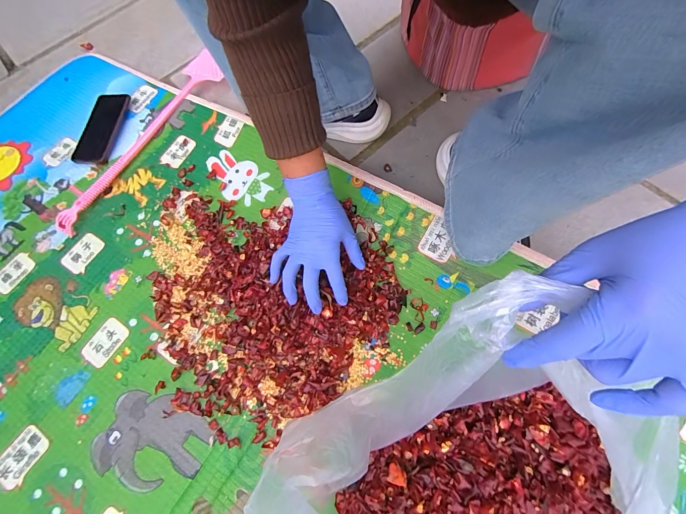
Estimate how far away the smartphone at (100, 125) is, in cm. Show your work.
Edge pixels: (118, 94), (87, 164)
Real size across the line of sight ~ 15.5 cm
Apparent size = sqrt((118 - 87)**2 + (164 - 94)**2) = 77 px
Focal length ~ 320 px
Depth = focal length * real size / apparent size = 320 * 15.5 / 77 = 64.4 cm
